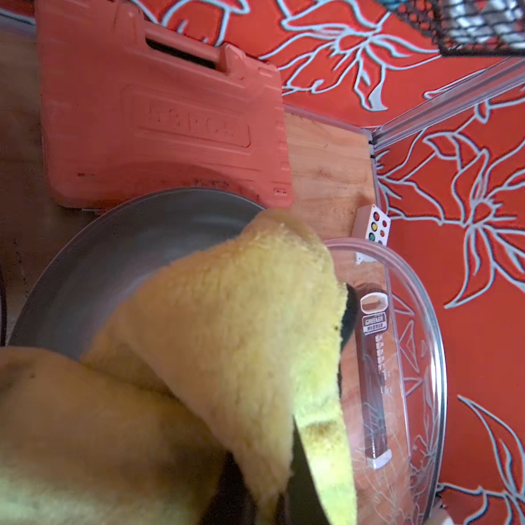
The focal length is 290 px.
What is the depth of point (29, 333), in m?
0.198
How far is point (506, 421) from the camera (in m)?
0.521
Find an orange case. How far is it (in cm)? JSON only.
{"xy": [151, 121], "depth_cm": 29.0}
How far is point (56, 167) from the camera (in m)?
0.241
